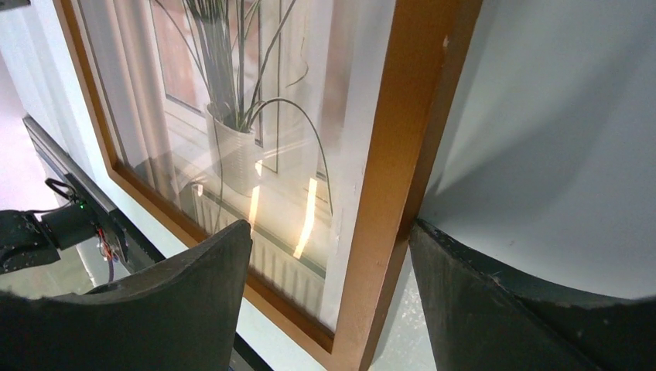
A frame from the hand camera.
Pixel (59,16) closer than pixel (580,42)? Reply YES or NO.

NO

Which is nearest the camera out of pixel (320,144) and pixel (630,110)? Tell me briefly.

Should be pixel (630,110).

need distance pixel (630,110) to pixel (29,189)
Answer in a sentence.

They're about 100.1 cm apart.

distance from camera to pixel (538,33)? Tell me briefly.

About 9.4 cm from the camera.

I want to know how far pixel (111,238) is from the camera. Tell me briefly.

About 52.0 cm.

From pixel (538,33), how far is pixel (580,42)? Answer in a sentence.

It's about 1.1 cm.

